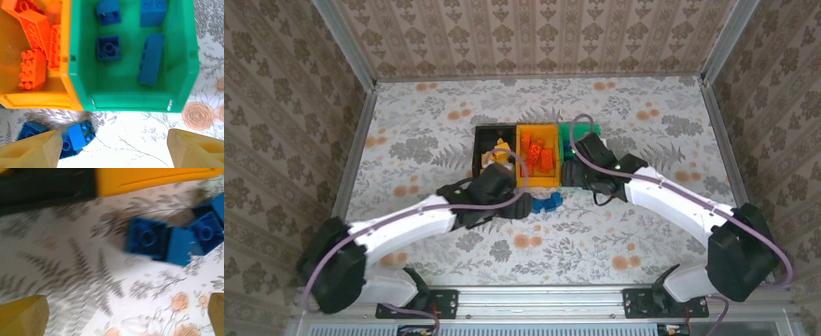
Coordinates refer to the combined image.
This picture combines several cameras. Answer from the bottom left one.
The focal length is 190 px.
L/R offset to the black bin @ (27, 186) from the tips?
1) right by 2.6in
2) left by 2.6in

2

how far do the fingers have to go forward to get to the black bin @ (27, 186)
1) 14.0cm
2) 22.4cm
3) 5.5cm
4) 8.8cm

3

